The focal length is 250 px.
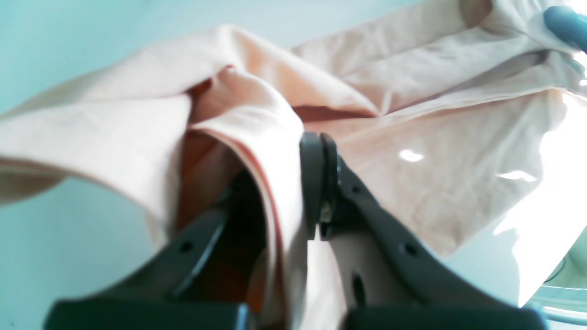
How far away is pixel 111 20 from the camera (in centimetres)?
17.8

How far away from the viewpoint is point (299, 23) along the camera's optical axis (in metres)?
0.207

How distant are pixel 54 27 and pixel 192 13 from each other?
94mm

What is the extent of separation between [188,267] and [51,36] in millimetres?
218

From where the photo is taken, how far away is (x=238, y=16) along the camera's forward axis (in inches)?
7.82

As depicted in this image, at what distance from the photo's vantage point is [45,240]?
0.158 m

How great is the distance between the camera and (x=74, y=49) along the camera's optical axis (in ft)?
0.566

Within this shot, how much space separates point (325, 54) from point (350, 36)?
0.029 m

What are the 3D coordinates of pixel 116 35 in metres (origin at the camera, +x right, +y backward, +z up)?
(-0.132, -0.179, 0.096)

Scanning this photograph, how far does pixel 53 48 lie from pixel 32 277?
0.503ft

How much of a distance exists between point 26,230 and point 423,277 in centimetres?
22.8

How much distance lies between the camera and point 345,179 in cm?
9.2

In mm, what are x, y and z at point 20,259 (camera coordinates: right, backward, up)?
(-174, -152, -58)

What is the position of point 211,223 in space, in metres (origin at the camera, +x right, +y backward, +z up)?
(-0.024, -0.070, -0.016)

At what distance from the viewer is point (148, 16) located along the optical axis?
0.612ft

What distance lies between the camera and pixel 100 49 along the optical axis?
176 millimetres

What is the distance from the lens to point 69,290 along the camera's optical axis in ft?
0.512
